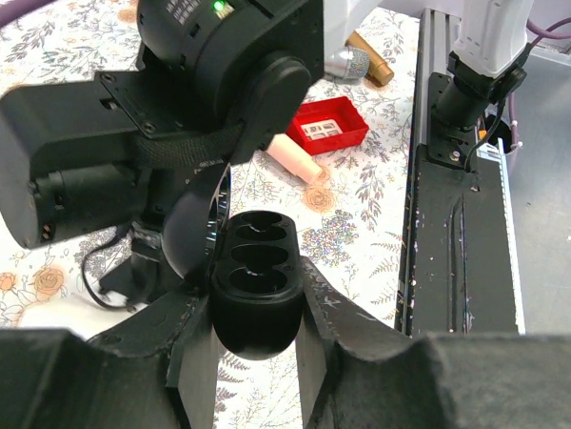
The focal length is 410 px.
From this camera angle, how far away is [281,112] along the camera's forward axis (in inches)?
7.59

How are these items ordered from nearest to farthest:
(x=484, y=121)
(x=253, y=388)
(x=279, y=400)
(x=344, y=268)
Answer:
(x=279, y=400), (x=253, y=388), (x=344, y=268), (x=484, y=121)

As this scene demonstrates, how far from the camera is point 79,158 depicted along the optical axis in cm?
16.5

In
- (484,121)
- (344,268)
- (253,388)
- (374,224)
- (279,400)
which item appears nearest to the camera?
(279,400)

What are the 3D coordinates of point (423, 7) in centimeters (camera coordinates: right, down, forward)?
(27.0, -40.8, 81.5)

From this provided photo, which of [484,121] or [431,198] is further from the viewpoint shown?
[484,121]

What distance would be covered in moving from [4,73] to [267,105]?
521mm

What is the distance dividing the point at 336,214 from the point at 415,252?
10.2 cm

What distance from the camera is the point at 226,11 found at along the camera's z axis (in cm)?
16.9

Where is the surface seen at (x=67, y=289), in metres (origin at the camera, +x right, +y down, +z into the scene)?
(-0.214, 0.073, 0.388)

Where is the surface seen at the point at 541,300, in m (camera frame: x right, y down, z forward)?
(0.295, 0.100, 0.486)

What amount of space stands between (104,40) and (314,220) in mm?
420

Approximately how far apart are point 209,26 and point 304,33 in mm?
42

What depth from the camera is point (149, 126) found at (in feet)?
0.589

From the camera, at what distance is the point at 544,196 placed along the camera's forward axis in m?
0.583

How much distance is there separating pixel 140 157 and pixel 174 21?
2.43 inches

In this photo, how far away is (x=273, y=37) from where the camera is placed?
0.170 meters

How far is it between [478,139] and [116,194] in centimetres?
57.1

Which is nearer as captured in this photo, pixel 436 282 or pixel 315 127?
pixel 436 282

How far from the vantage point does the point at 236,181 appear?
49.9 cm

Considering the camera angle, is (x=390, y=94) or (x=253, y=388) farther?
(x=390, y=94)

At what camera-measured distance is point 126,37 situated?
60.7 cm

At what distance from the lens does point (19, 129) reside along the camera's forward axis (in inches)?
5.92
